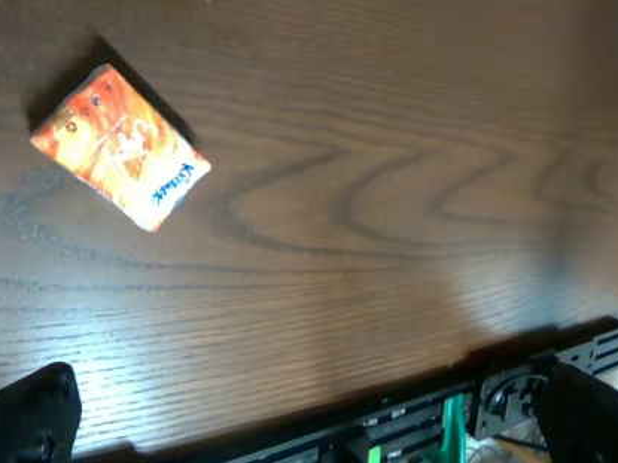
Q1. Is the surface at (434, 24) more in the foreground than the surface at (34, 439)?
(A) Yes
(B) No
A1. B

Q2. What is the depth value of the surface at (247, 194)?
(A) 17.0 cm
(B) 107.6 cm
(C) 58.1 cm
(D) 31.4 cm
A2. D

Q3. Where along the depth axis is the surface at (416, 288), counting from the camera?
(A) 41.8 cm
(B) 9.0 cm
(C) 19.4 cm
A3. A

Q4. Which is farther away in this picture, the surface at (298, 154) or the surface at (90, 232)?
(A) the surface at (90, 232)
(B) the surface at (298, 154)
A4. B

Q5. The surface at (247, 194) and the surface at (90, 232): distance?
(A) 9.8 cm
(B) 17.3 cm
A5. A

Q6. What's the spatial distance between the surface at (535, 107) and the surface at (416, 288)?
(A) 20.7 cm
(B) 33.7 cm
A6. A

